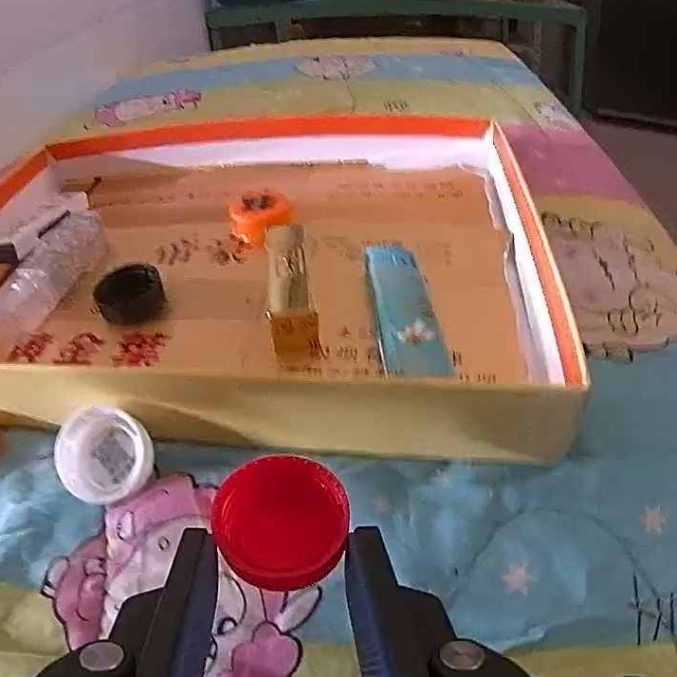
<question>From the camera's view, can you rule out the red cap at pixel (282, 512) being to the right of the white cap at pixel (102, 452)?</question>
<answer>No.</answer>
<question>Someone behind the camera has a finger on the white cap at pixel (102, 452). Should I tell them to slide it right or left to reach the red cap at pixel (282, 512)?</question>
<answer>Right.</answer>
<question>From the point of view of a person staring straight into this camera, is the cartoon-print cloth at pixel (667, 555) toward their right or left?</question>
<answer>Left.</answer>
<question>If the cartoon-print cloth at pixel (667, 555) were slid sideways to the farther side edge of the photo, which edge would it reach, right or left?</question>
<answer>Left.</answer>
